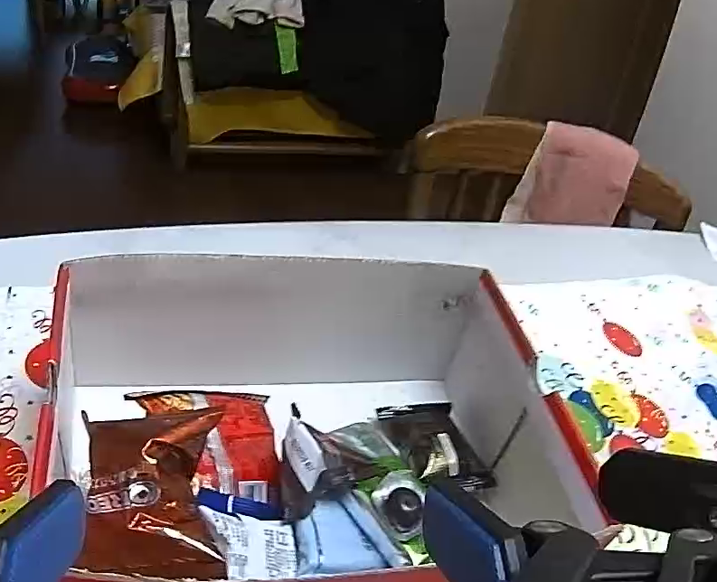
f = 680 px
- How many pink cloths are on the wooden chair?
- Just one.
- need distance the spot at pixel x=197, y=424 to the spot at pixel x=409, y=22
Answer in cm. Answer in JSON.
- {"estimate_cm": 184.7}
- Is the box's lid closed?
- No, it's open.
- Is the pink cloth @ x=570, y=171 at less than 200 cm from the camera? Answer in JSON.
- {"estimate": true}
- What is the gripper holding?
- The gripper isn't holding anything.
